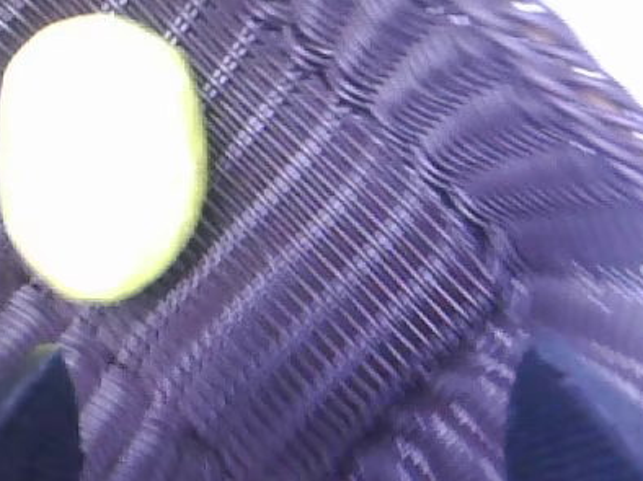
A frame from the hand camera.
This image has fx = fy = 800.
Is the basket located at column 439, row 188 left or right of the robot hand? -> Right
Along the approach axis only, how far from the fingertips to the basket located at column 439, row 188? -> 16.0 centimeters
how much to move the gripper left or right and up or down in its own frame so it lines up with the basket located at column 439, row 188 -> Right 5.3 centimeters and down 2.4 centimeters
